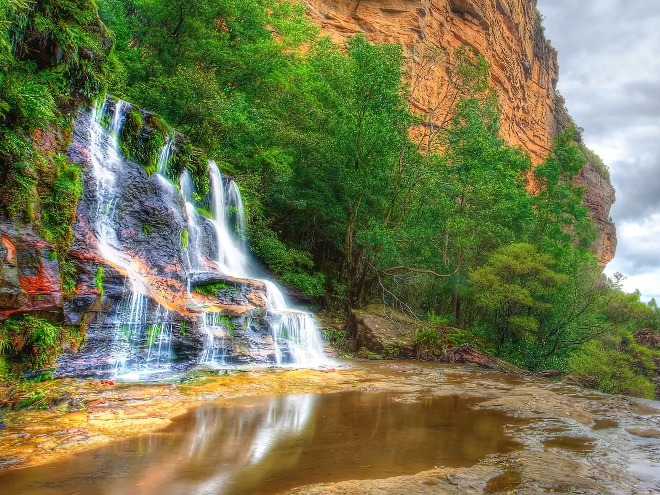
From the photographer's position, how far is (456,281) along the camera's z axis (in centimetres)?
2251

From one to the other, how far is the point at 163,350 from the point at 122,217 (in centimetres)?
401

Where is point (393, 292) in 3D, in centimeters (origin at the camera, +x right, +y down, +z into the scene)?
(352, 237, 2389)

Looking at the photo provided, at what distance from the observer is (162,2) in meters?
18.8

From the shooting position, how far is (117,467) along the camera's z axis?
4.97m

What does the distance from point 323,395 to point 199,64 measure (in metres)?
15.6

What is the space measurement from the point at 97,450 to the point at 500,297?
16.7 meters

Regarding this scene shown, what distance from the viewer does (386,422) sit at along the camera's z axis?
7197mm

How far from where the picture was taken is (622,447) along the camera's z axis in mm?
5950

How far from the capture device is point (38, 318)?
8.26 meters

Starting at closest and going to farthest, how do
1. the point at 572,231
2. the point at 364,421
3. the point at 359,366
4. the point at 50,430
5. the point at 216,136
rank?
the point at 50,430, the point at 364,421, the point at 359,366, the point at 216,136, the point at 572,231

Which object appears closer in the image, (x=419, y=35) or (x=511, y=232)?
(x=511, y=232)

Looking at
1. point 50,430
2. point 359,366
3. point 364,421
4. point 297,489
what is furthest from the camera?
point 359,366

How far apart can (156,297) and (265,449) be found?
21.5ft

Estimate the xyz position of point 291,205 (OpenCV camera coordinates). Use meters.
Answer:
(-1.65, -1.95, 20.71)

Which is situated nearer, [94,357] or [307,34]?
[94,357]

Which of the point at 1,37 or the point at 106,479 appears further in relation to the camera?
the point at 1,37

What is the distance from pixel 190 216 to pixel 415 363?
29.9ft

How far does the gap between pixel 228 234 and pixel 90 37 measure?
843 cm

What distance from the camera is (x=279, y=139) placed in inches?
816

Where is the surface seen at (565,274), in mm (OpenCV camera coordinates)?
(11088, 1253, 20202)

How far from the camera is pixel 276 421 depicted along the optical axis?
279 inches

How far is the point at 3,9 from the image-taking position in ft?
22.9
